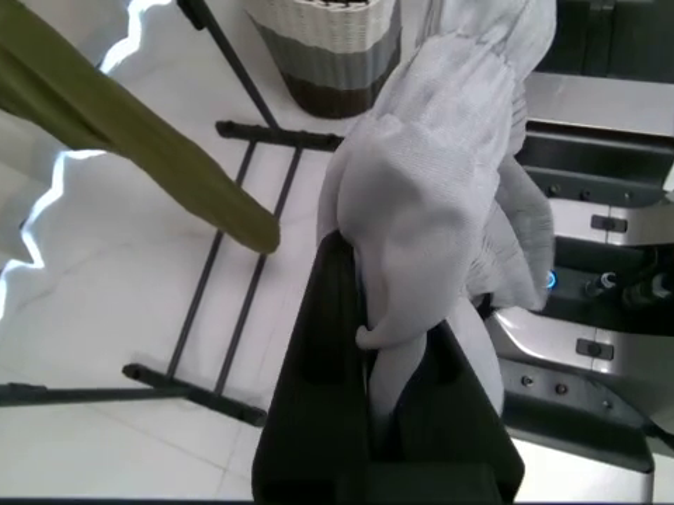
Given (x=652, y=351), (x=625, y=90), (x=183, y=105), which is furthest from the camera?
(x=183, y=105)

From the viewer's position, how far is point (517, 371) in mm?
377

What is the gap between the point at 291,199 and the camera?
1226mm

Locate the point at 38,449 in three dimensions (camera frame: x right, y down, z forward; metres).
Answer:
(-0.791, 0.524, 1.160)

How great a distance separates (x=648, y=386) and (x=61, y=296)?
4.586ft

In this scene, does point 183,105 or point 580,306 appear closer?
point 580,306

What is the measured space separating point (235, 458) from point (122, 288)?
562 millimetres

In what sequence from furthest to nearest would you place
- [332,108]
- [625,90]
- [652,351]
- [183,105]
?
[183,105] → [332,108] → [625,90] → [652,351]

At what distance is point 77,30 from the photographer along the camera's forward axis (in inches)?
52.89

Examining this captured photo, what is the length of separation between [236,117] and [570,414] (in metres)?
1.219

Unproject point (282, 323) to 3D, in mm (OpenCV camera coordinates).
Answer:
(-137, 178, 1140)

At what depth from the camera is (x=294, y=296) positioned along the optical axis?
3.772ft

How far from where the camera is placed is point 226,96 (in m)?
1.377

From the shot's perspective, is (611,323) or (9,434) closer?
(611,323)

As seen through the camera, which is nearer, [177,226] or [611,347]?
[611,347]

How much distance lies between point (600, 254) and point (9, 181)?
1473mm

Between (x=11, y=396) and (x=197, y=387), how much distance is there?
52.5 centimetres

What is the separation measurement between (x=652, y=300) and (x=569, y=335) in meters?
0.064

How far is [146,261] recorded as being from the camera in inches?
49.83

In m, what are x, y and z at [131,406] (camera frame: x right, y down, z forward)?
(-0.534, 0.399, 1.151)

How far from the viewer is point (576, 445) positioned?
1.112ft

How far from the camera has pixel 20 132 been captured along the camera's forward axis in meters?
1.263

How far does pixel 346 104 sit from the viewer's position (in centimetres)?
114.5
